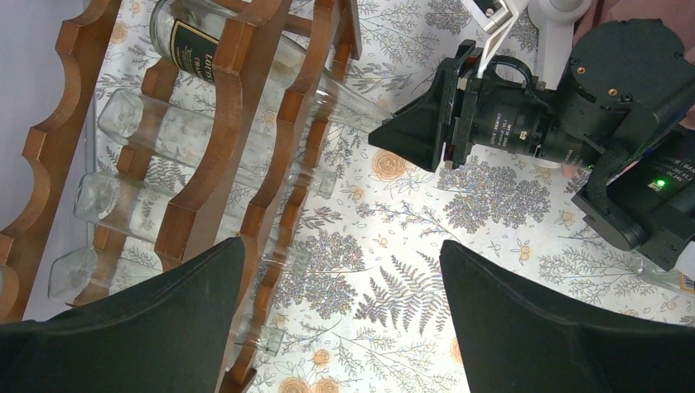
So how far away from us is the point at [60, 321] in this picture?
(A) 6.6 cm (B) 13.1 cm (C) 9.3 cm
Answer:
A
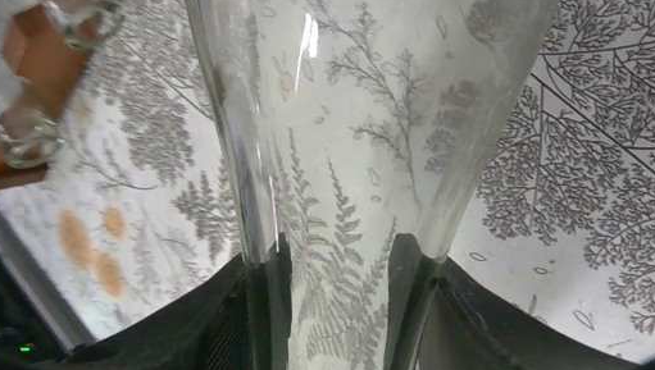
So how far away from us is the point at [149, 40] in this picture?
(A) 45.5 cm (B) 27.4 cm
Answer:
B
